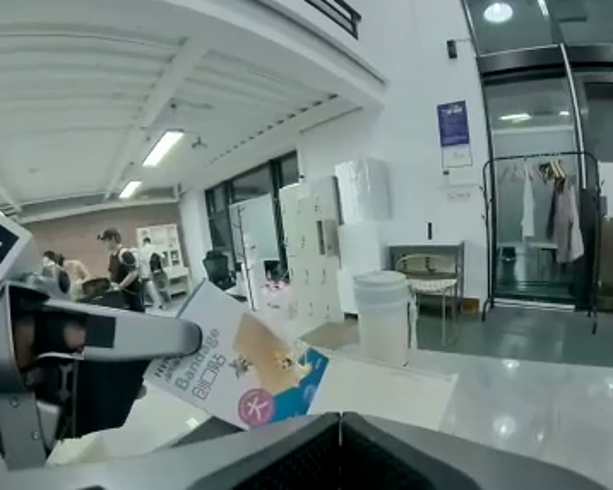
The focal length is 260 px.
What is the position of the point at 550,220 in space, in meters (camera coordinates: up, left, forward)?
(0.334, -2.257, 1.837)

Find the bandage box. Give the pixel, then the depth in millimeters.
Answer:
(238, 369), 177 millimeters

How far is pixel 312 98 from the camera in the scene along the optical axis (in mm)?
3111

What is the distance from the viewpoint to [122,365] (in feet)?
0.482

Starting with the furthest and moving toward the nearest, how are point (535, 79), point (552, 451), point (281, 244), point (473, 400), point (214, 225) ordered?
point (214, 225) → point (281, 244) → point (535, 79) → point (473, 400) → point (552, 451)

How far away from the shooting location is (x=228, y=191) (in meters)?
5.047

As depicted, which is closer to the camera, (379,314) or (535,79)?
(379,314)

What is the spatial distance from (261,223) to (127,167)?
8.086 ft

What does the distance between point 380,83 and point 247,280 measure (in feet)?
9.683

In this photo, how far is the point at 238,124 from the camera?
360.2 cm

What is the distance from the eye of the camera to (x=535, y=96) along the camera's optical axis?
6.146 ft

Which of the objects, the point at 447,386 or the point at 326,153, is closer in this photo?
the point at 447,386

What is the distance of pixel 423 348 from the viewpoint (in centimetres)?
170.5

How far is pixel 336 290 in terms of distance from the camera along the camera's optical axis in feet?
9.541

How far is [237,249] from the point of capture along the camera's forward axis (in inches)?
199.17

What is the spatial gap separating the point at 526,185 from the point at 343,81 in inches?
72.99

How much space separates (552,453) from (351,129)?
3339 millimetres

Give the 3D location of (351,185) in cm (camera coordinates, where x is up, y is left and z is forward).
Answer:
(63.4, -46.9, 273.2)
